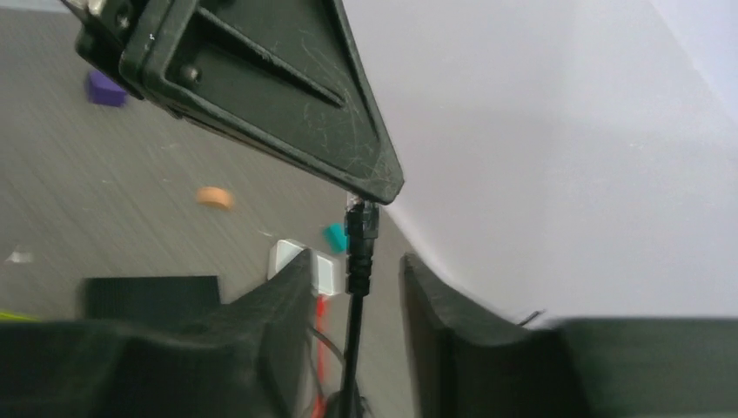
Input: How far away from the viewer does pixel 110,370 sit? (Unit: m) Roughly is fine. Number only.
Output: 0.03
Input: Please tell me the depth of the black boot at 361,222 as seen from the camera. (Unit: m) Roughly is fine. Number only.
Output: 0.14
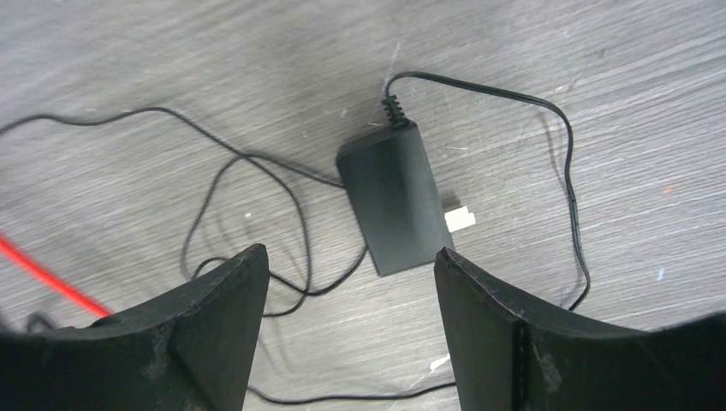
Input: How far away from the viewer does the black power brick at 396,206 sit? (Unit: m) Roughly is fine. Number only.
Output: 0.19
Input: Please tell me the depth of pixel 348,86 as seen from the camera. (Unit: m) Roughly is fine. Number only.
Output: 0.20
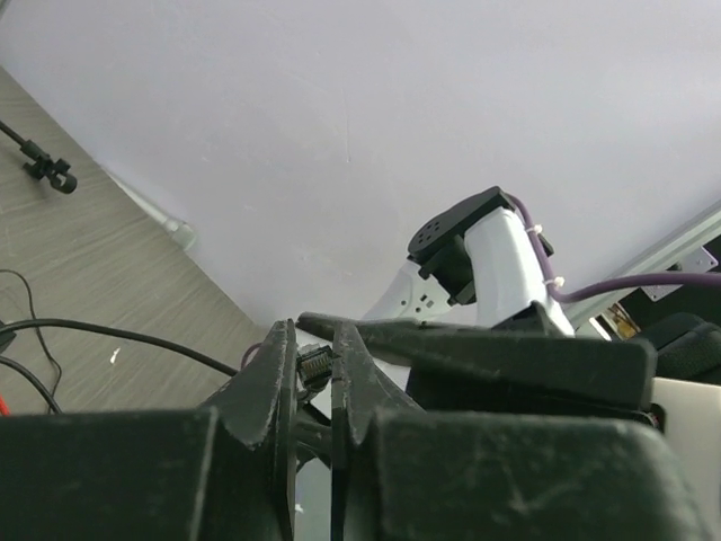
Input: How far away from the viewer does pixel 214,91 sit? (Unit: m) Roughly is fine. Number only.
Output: 0.77
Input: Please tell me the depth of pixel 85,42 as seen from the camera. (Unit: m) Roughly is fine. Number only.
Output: 0.76
